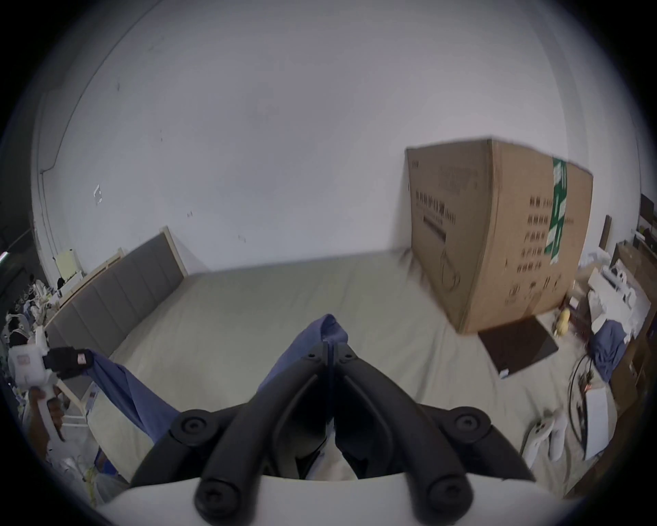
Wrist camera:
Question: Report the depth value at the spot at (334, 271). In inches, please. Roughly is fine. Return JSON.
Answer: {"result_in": 35}

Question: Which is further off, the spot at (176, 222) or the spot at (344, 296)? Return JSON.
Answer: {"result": "spot at (176, 222)"}

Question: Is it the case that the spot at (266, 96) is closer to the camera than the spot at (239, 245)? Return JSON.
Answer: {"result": true}

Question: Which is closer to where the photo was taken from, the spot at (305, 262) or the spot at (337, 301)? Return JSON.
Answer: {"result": "spot at (337, 301)"}

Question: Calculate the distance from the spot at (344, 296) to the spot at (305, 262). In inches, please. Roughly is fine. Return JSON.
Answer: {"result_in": 14}

